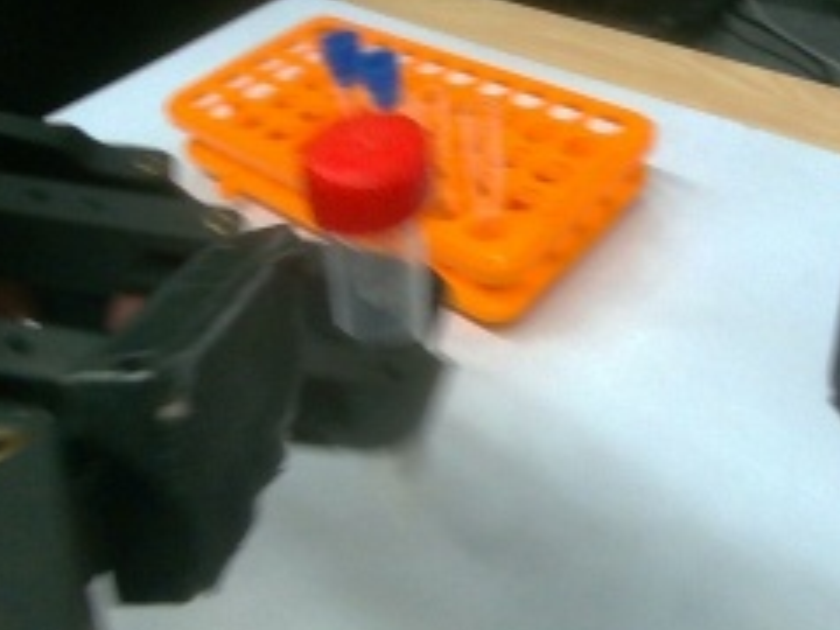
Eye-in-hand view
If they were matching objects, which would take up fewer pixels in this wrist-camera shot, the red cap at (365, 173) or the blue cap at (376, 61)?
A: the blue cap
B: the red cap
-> A: the blue cap
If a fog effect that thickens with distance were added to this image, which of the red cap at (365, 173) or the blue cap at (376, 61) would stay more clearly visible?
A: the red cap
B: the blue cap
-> A: the red cap
